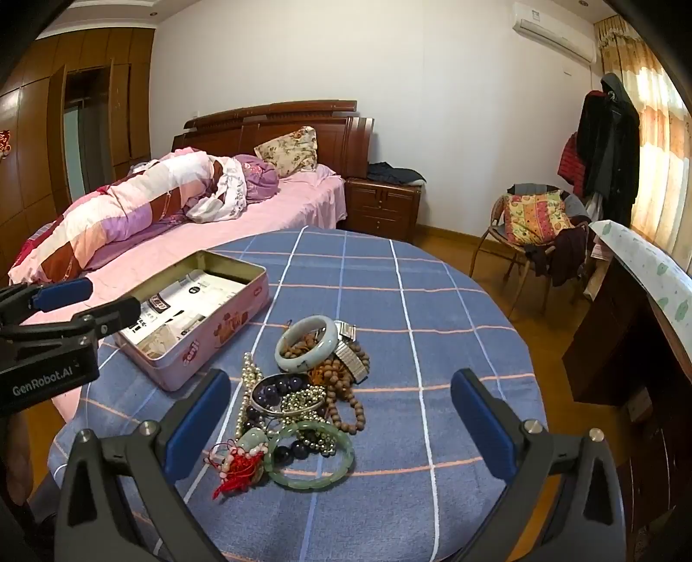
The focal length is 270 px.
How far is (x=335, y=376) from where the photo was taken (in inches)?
9.17

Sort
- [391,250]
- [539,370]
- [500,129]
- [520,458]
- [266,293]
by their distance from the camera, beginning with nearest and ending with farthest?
[520,458], [266,293], [391,250], [539,370], [500,129]

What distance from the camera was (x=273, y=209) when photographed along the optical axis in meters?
1.18

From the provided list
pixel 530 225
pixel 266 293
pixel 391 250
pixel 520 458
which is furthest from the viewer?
pixel 530 225

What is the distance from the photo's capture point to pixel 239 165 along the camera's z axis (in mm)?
1210

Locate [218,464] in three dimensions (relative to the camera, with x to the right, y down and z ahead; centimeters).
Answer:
(-9.7, 13.7, 16.8)

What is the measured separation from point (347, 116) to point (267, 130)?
65.1cm

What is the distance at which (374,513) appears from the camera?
0.14m

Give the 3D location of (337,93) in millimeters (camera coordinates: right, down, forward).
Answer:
(2, -1612, 1662)

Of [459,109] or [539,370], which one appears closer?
[539,370]

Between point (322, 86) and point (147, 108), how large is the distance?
2.25 m

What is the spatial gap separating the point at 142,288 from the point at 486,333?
467 millimetres

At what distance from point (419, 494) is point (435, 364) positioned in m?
0.15

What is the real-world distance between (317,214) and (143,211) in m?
0.86

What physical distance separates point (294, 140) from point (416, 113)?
0.96m

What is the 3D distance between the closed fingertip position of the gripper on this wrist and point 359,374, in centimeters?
13.4

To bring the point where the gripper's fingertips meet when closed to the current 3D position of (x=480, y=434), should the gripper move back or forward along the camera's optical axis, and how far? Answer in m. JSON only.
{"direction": "back", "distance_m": 0.056}

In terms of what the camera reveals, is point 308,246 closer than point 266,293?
No

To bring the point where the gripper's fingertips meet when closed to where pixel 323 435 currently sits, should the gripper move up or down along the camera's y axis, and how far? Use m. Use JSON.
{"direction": "down", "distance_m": 0.076}

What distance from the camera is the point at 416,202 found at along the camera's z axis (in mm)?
1656

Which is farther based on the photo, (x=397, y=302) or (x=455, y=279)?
(x=455, y=279)

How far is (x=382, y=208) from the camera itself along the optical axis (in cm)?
175.1

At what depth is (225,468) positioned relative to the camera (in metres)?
0.15

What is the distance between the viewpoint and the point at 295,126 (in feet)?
5.65

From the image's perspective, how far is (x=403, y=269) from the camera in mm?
436

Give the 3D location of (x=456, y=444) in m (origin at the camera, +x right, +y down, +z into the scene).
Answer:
(0.104, 0.130, 0.188)

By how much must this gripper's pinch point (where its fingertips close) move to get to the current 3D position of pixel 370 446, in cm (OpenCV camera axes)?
(2.7, 9.1, 6.8)
